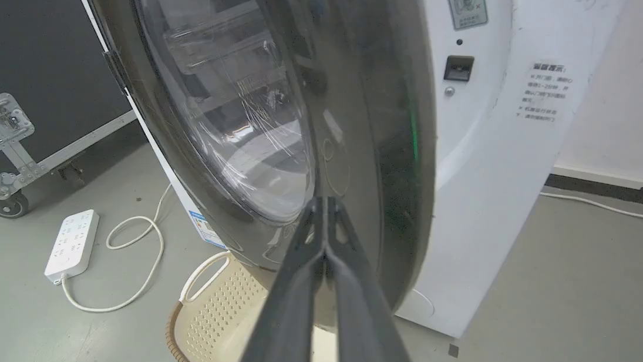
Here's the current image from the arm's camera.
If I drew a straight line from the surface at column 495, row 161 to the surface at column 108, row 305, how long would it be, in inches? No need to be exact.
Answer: 32 inches
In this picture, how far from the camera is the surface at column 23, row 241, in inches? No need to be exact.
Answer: 33 inches
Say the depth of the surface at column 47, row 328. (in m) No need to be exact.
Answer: 0.60 meters
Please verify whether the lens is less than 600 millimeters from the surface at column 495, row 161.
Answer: yes
